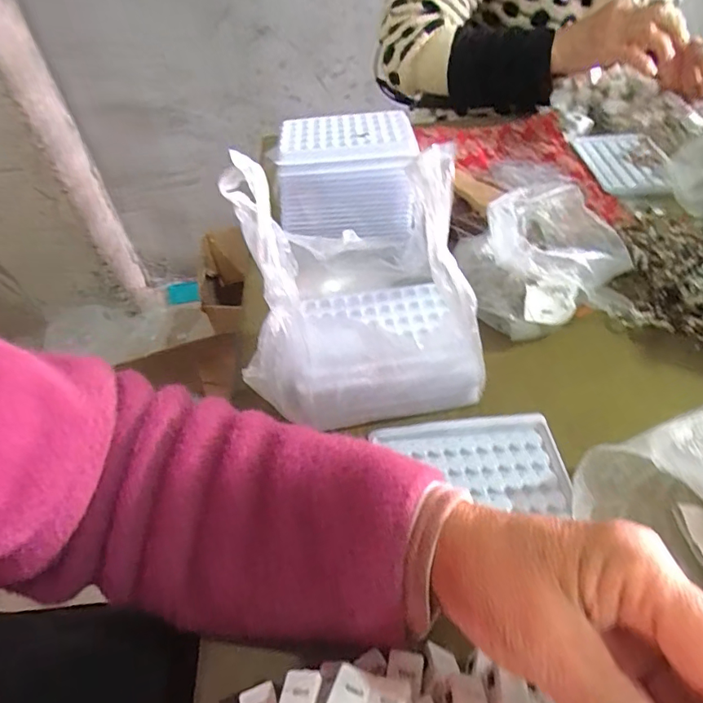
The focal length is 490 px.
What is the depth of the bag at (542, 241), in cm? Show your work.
Opposite edges: (523, 162), (523, 340)
Physical size ≈ 15.3 cm
Size in pixels = 340 - 162 = 178 px
Depth = focal length · physical size / size in pixels = 490 · 15.3 / 178 = 42.1 cm
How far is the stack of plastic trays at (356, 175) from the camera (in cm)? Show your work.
Opposite edges: (277, 151), (419, 151)
Physical size ≈ 14.0 cm
Size in pixels = 419 - 277 = 142 px
Depth = focal length · physical size / size in pixels = 490 · 14.0 / 142 = 48.3 cm
